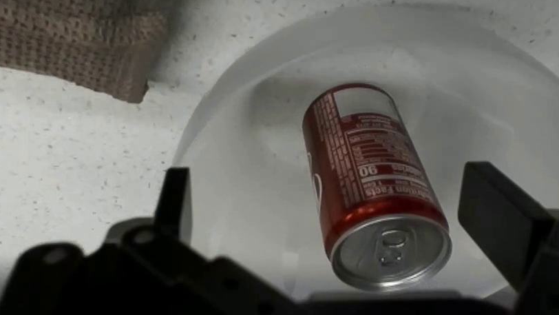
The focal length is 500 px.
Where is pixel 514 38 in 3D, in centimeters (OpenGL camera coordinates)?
(13.0, 6.7, -29.1)

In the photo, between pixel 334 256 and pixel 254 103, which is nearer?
pixel 334 256

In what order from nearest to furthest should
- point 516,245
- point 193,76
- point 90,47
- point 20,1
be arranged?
1. point 516,245
2. point 20,1
3. point 90,47
4. point 193,76

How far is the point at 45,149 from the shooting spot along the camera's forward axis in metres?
0.32

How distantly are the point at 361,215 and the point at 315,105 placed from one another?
9.0 centimetres

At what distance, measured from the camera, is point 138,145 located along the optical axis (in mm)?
320

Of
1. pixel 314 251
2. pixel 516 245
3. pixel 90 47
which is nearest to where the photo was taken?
pixel 516 245

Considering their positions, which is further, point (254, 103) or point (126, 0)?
point (254, 103)

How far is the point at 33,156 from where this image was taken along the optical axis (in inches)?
12.55

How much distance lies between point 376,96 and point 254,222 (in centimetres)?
12.0

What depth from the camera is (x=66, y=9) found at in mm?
201

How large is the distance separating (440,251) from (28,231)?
29.0 cm

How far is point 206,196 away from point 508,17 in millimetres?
195

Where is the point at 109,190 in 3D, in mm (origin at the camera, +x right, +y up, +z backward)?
(-120, -23, -345)

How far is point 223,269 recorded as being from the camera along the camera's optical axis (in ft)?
0.31

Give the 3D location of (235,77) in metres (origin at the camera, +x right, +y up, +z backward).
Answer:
(-0.019, 0.034, -0.211)

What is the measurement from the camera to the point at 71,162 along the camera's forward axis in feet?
1.06

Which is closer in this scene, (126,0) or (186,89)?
(126,0)

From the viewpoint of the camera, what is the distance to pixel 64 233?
371 millimetres

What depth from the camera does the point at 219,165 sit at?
311mm

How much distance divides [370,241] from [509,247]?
0.10 metres

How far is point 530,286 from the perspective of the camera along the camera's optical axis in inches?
3.62
